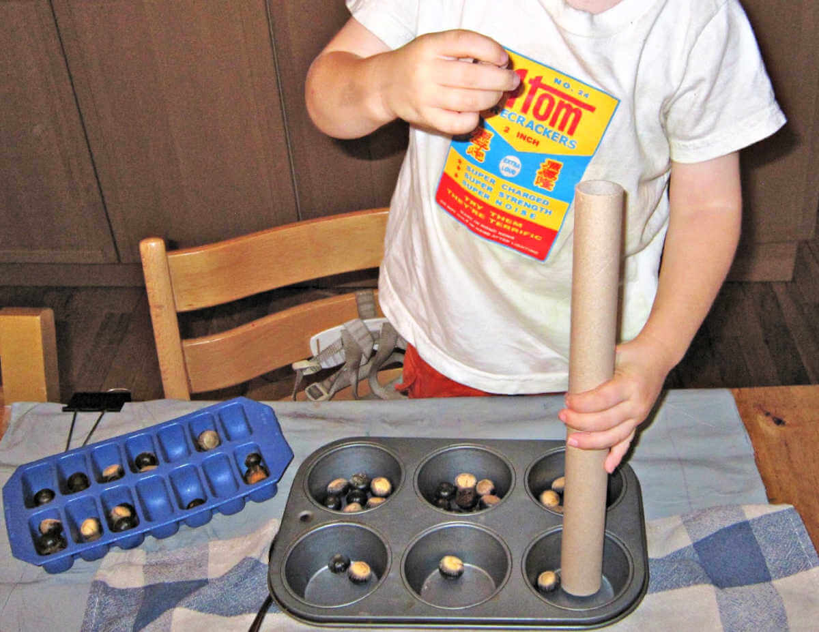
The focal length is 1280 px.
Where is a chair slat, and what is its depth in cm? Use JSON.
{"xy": [276, 258], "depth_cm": 122.2}
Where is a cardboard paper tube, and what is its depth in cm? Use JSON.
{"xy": [590, 373], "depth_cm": 83.6}
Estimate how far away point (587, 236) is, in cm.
78.4
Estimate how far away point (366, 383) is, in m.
1.275
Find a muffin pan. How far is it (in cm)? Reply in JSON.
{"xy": [448, 532], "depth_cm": 97.1}
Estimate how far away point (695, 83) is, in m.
0.986
